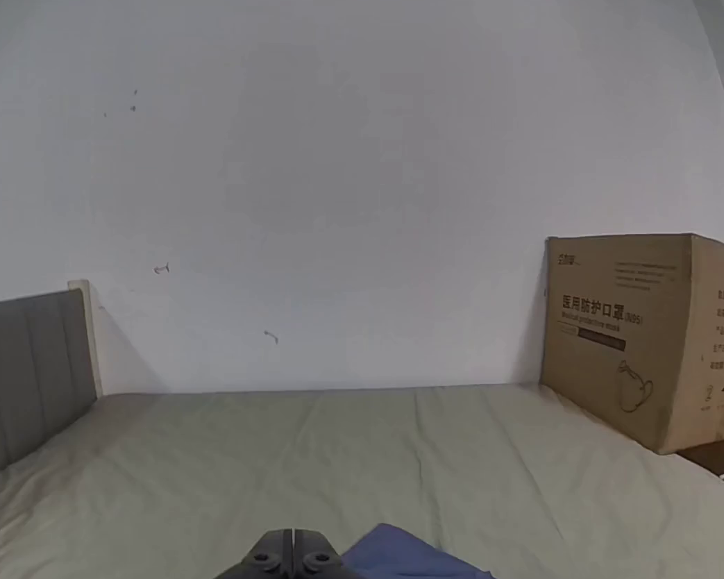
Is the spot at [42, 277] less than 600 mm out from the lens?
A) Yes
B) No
B)
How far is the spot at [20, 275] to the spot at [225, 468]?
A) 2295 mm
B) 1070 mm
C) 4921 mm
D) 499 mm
B)
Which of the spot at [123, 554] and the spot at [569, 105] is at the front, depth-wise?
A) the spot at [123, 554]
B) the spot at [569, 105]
A)
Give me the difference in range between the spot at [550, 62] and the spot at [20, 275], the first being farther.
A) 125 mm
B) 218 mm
B)
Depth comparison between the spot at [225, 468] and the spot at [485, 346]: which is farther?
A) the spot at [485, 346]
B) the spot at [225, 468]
A)
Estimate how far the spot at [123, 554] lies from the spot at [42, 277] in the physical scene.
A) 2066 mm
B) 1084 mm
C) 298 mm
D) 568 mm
B)
